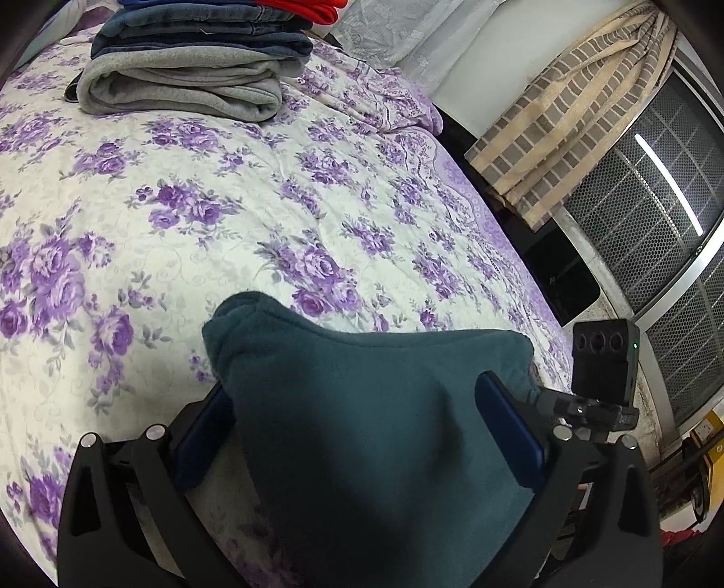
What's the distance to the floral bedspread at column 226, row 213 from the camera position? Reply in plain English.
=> Looks like 5.6 inches.
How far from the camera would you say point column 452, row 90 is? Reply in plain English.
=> It's about 28.4 inches away.
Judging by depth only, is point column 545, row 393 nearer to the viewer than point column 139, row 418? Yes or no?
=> no
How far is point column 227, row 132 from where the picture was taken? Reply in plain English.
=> Estimated at 7.8 inches.
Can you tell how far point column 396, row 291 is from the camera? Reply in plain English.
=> Maybe 8.4 inches.
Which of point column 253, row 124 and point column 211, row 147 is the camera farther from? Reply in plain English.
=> Point column 253, row 124 is deeper.
